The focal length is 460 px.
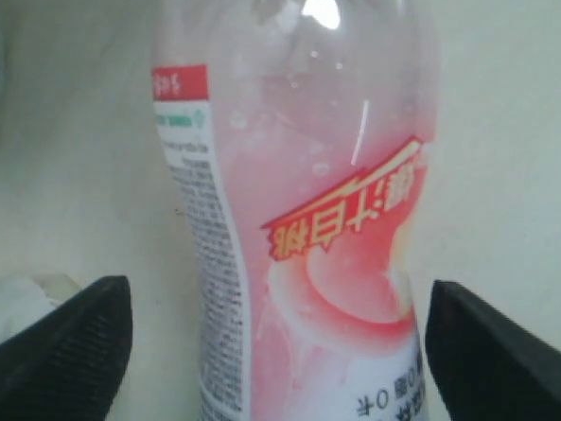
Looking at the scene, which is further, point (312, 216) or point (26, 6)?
point (26, 6)

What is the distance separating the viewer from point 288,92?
88 mm

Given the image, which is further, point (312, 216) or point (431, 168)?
point (431, 168)

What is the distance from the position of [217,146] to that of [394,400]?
0.069 m

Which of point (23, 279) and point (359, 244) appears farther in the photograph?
point (23, 279)

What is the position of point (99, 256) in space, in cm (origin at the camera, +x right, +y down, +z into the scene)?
(-6.2, 1.6, 16.2)

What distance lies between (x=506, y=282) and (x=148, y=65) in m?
0.140

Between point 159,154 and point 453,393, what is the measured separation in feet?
0.357

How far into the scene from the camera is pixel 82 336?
3.69 inches

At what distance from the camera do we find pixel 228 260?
0.331 ft

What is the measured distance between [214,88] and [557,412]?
0.252 feet

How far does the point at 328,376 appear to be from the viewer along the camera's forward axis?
10.1cm

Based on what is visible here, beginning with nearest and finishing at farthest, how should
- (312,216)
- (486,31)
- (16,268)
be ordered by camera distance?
(312,216), (486,31), (16,268)

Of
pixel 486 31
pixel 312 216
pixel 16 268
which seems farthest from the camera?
pixel 16 268

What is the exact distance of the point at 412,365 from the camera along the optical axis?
11.2cm

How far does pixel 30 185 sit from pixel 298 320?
0.358 ft

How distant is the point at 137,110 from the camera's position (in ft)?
0.491

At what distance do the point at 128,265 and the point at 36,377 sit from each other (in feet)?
0.286

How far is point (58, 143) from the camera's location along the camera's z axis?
0.153m

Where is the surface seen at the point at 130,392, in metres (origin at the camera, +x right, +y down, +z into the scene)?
(-0.055, 0.066, 0.175)

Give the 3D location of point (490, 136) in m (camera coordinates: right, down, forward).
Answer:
(0.068, -0.024, 0.150)

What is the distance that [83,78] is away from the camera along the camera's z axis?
0.148 meters

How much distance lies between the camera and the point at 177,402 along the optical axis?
0.578 ft
